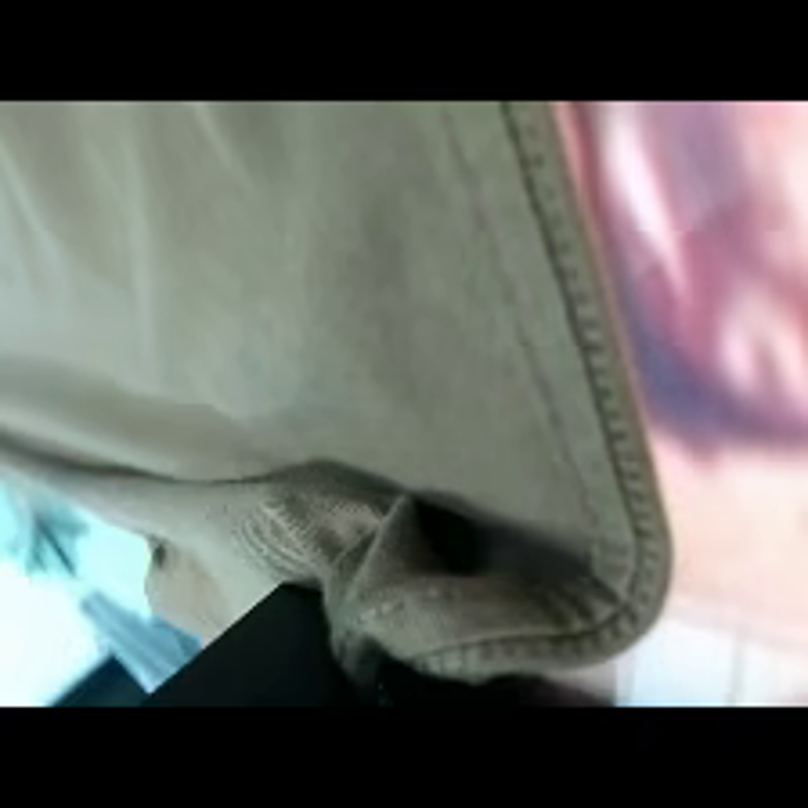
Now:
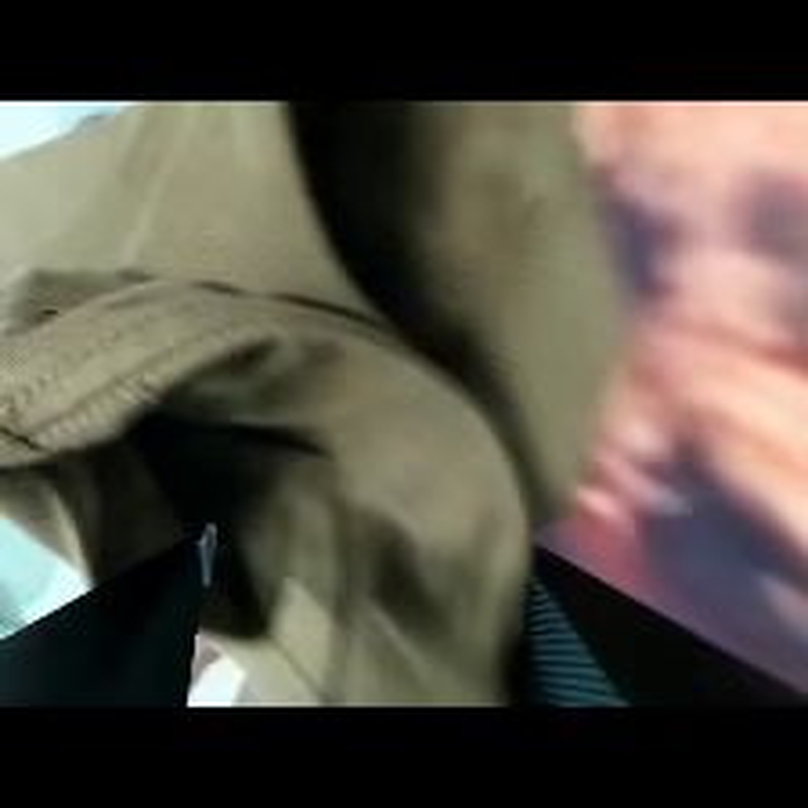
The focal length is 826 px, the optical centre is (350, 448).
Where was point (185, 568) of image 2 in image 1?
on the gripper
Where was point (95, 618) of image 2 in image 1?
on the gripper
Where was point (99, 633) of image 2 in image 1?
on the gripper
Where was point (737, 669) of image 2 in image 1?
on the gripper
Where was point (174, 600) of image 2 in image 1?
on the gripper
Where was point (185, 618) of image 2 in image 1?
on the gripper
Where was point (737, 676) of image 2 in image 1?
on the gripper
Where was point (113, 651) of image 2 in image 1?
on the gripper
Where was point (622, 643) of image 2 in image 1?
on the gripper
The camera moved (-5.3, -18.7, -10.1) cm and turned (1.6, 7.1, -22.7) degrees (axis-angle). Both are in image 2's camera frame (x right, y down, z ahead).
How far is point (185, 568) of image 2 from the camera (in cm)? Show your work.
Match in image 1: it moves with the camera, so can't triangulate
Depth ≈ 15.2 cm
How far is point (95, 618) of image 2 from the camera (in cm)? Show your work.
Match in image 1: it moves with the camera, so can't triangulate
Depth ≈ 13.3 cm
